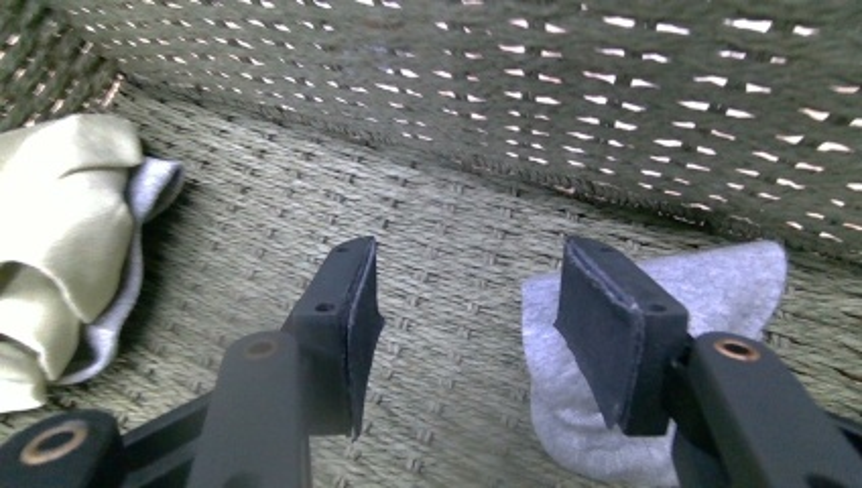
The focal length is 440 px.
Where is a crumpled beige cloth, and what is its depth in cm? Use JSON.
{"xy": [55, 234], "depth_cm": 15.4}
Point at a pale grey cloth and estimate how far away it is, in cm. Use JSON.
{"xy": [712, 295], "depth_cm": 14.5}
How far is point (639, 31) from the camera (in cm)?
11.3
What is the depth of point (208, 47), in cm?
19.8
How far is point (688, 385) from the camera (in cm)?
6.7
